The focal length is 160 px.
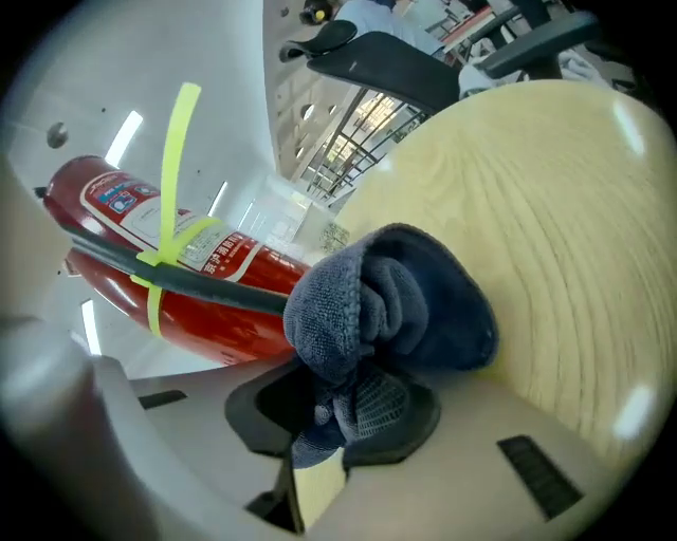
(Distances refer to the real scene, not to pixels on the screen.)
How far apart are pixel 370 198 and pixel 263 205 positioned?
5.16m

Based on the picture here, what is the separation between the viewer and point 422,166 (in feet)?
0.63

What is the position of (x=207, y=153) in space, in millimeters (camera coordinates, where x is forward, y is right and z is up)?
(2826, -3198, 2868)

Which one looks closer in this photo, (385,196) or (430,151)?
(430,151)

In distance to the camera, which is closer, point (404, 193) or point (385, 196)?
point (404, 193)

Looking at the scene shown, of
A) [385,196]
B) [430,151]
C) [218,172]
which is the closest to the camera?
[430,151]

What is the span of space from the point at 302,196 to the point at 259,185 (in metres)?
1.35

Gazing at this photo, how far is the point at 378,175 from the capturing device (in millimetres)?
327

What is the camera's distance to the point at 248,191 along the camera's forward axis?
4.28 metres

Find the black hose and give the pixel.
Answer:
(180, 278)

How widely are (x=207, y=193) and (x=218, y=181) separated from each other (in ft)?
1.64

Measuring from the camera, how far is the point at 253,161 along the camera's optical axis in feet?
12.90

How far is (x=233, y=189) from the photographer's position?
4.15 metres

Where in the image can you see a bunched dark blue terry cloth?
(394, 304)

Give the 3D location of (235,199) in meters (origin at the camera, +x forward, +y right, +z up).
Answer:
(4.279, -3.135, 2.160)

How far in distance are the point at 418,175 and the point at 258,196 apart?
5.33 metres

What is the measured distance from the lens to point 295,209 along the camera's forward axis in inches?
188.50

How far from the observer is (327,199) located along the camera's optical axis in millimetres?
4875

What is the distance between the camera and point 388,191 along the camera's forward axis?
25.7 centimetres
